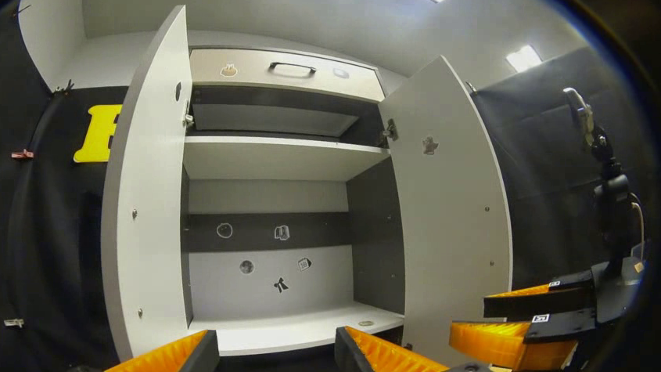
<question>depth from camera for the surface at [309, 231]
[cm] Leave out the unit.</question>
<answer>73.3</answer>
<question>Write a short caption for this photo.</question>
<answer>Open cabinet with stickers inside</answer>
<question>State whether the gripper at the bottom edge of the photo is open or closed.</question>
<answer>Open</answer>
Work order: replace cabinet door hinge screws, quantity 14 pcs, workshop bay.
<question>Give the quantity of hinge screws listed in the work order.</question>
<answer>14 pcs</answer>
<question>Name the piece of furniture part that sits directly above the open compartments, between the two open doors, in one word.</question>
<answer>Drawer</answer>
